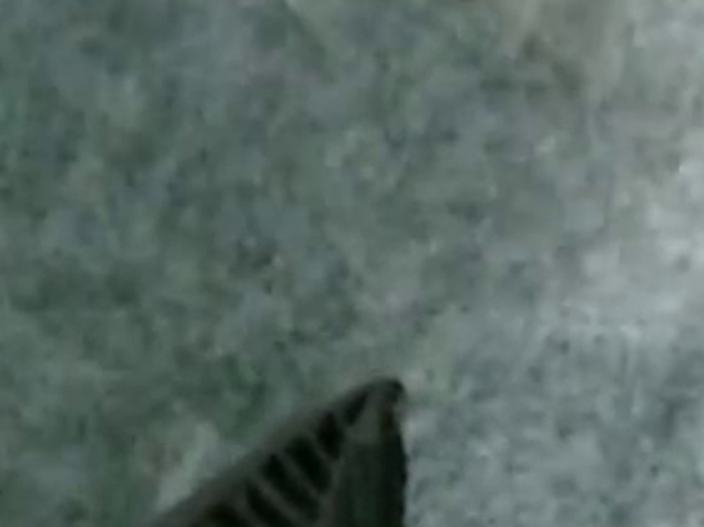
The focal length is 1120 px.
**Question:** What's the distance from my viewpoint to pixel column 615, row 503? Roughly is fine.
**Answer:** Approximately 13 centimetres.

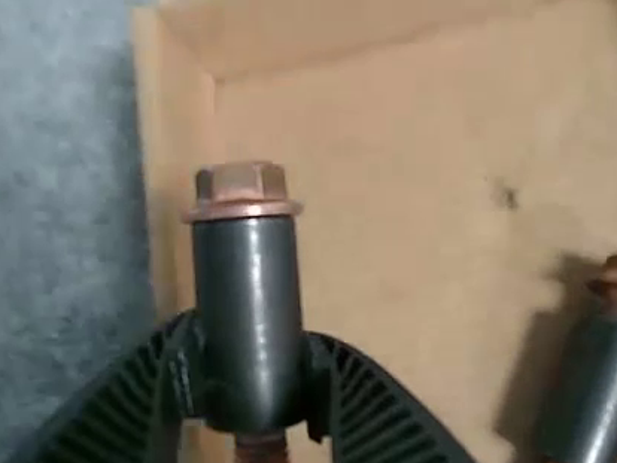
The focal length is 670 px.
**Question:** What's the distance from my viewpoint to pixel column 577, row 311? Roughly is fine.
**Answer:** Approximately 17 centimetres.

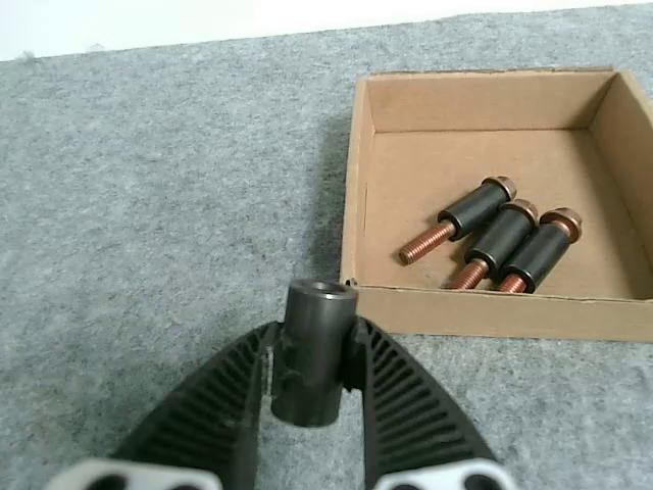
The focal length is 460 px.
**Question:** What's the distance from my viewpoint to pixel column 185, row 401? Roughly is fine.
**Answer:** Approximately 9 centimetres.

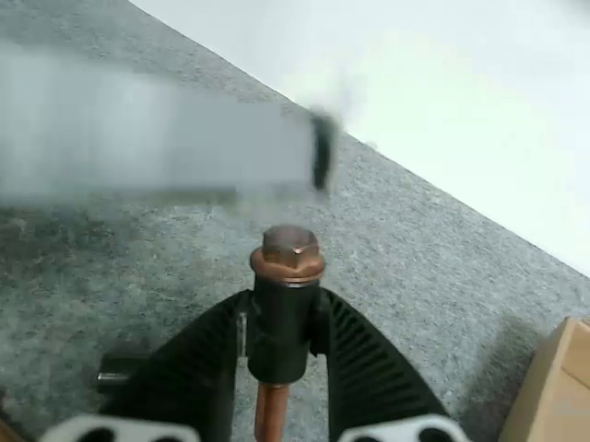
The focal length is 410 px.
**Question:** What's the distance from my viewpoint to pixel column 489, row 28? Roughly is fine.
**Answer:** Approximately 38 centimetres.

